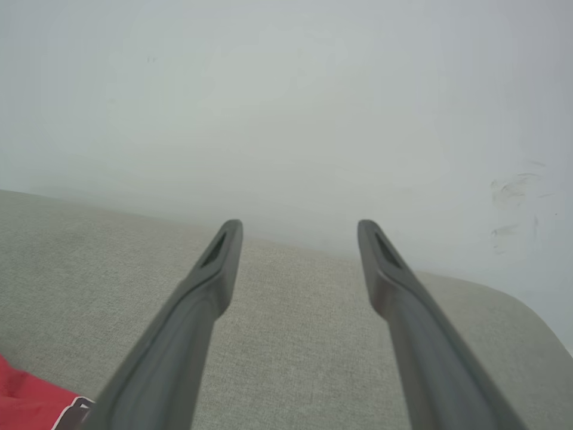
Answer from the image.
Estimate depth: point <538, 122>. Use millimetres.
Looks like 483 millimetres.
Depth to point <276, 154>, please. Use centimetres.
Approximately 61.0 centimetres.
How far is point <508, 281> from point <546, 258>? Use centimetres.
approx 8.7 centimetres
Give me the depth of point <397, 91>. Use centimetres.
51.2 centimetres, roughly.
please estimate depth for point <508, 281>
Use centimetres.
I'd say 62.4 centimetres.
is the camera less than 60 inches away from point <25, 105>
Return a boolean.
True
